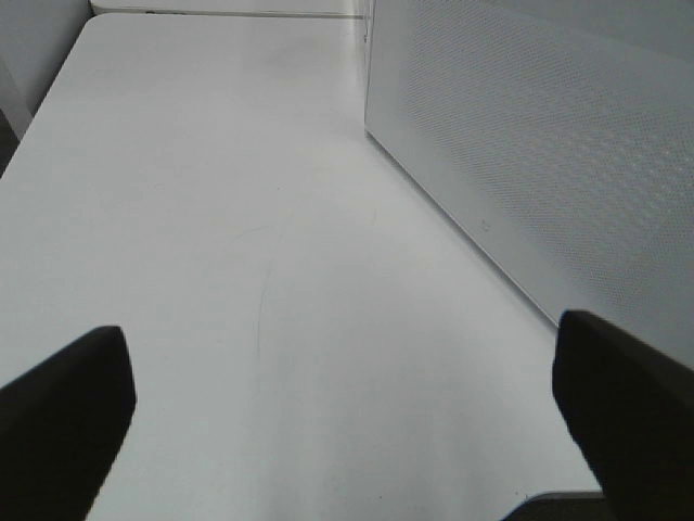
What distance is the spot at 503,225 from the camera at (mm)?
398

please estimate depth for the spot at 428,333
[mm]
387

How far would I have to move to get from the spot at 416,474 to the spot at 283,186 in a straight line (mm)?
263

